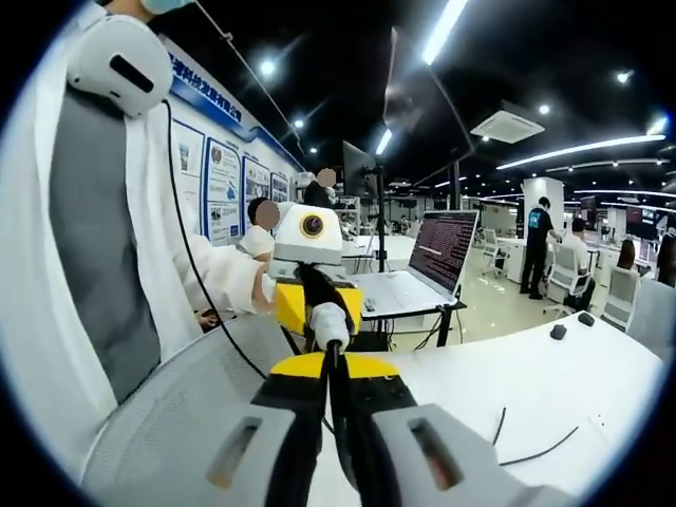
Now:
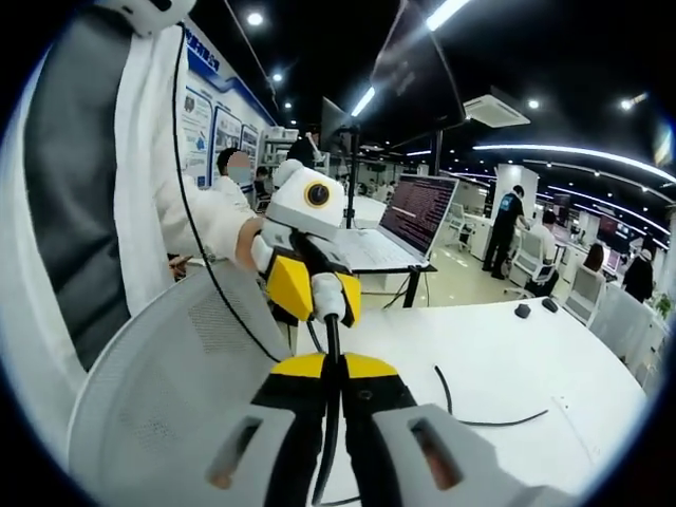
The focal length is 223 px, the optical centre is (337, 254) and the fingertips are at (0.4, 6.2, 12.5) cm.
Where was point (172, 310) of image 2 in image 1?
[201, 355]
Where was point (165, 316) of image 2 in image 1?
[194, 360]
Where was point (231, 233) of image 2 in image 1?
[248, 279]
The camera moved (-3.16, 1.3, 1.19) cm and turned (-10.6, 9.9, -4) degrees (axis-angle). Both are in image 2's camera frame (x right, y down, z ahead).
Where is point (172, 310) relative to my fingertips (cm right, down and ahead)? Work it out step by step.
In image 1: (201, 355)
Lens distortion: large, but it mostly cancels out here
With the camera's turn undone = (201, 355) rotated by (10.6, -9.9, 4) degrees = (147, 307)
Shift in x = 147 − 172 = -25 px
Pixels from centre = 147 − 337 = -190 px
Depth = (focal length × move right − pixels from centre × move ahead) ÷ shift = (223 × (-3.16) − (-190) × 1.19) ÷ (-25) = (-704.68 − (-226.1)) ÷ (-25) = -478.58 ÷ (-25) = 19.1 cm
Right of the camera ≈ -18.3 cm
Down from the camera ≈ 6.2 cm
From the fingertips = (right, down, depth) − fingertips = (-18.3, 6.2, 19.1) − (0.4, 6.2, 12.5) = (-18.7, 0.0, 6.6) cm
Would closing now pinch that exact spot? no
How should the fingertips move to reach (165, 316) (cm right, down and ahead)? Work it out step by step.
In image 1: (194, 360)
Lens distortion: large, but it mostly cancels out here
With the camera's turn undone = (194, 360) rotated by (10.6, -9.9, 4) degrees = (139, 312)
Shift in x = 139 − 165 = -26 px
Pixels from centre = 139 − 337 = -198 px
Depth = (focal length × move right − pixels from centre × move ahead) ÷ shift = (223 × (-3.16) − (-198) × 1.19) ÷ (-26) = (-704.68 − (-235.62)) ÷ (-26) = -469.06 ÷ (-26) = 18.0 cm
Right of the camera ≈ -18.6 cm
Down from the camera ≈ 6.7 cm
From the fingertips = (right, down, depth) − fingertips = (-18.6, 6.7, 18.0) − (0.4, 6.2, 12.5) = (-19.0, 0.5, 5.5) cm
Would closing now pinch that exact spot? no
